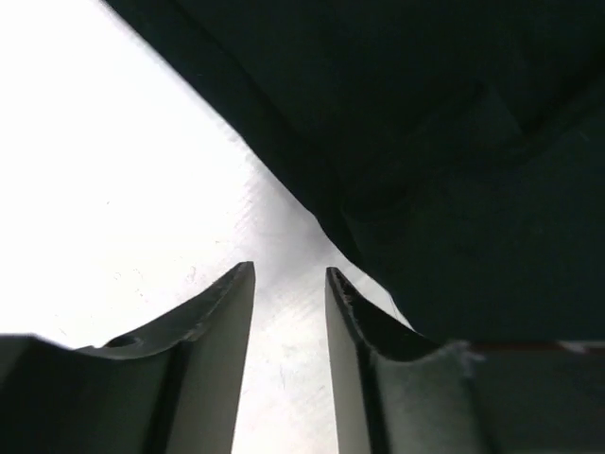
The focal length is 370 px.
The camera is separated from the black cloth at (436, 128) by 6.7 in.
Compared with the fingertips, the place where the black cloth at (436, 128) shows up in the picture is higher.
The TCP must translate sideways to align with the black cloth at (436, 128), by 2.6 in to the right.
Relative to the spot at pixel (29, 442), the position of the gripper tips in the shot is higher.
